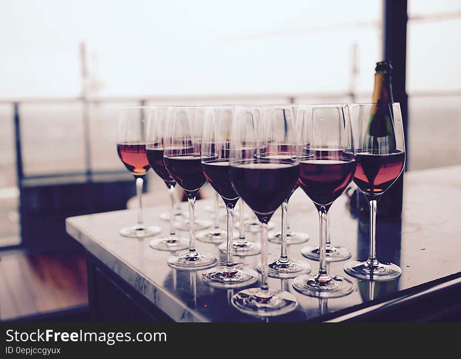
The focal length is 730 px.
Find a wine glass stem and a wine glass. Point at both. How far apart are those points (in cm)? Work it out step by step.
Wine glass stem: pixel (322, 244), depth: about 92.2 cm
Wine glass: pixel (263, 203), depth: about 87.4 cm
Gap across the image: about 9.4 cm
Depth gap = 92.2 - 87.4 = 4.8 cm
Total distance = sqrt(gap across the image^2 + depth gap^2) = sqrt(9.4^2 + 4.8^2) = 10.6 cm
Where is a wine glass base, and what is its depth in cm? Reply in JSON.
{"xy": [264, 302], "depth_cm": 88.2}
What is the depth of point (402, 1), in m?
1.316
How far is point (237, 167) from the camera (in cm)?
86.7
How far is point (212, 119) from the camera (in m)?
0.954
